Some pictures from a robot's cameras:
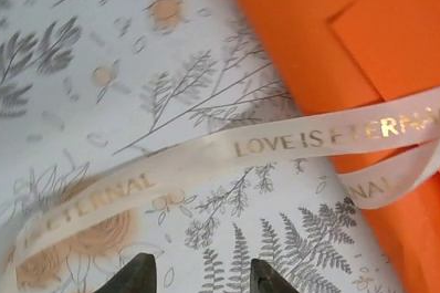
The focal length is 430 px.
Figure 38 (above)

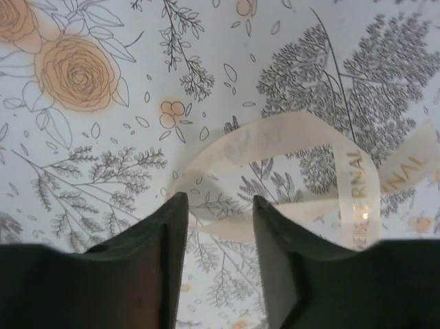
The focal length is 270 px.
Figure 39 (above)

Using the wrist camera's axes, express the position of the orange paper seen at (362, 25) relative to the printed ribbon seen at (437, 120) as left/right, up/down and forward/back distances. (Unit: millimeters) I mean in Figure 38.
44 millimetres to the left, 42 millimetres up, 16 millimetres back.
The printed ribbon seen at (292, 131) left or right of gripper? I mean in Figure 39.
Right.
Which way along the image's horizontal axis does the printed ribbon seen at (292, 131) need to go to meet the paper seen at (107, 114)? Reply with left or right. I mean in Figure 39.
Left.
